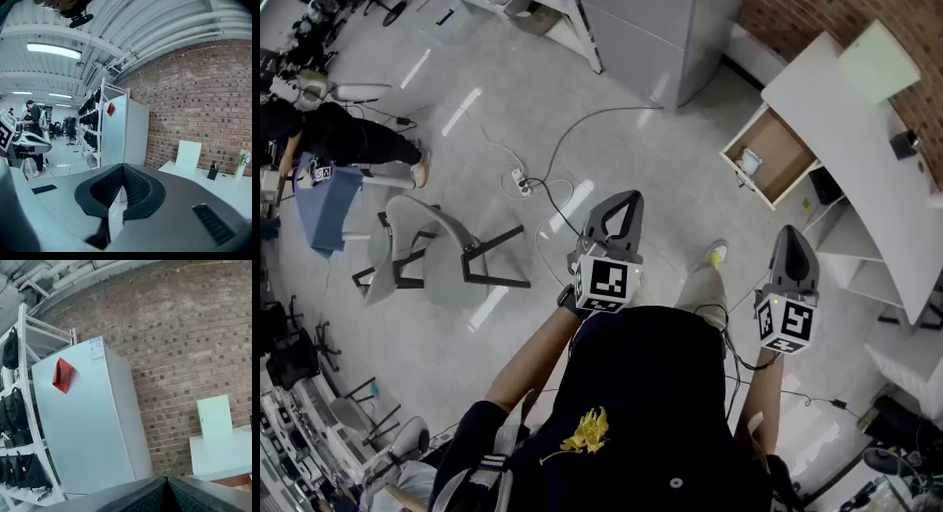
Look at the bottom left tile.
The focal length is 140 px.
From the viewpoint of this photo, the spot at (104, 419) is 0.739 m away.
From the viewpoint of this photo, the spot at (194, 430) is 1.135 m away.
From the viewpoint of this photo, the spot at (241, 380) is 1.028 m away.
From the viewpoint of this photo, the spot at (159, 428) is 1.232 m away.
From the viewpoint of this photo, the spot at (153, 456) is 1.232 m away.
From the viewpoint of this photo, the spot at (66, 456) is 0.795 m away.
